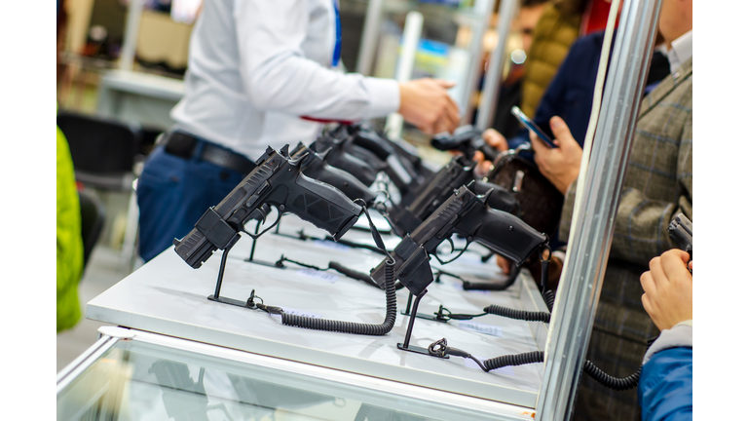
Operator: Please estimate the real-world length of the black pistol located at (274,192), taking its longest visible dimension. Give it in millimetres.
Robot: 209 millimetres.
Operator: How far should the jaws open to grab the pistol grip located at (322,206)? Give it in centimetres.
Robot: 5.3 centimetres.
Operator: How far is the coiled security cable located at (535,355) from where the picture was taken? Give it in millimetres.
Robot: 1042 millimetres.
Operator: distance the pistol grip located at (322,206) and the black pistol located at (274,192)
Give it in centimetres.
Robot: 6.5 centimetres.
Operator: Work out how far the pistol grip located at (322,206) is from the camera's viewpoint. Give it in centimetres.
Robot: 112.7 centimetres.
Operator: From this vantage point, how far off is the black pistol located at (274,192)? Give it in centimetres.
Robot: 110.3 centimetres.
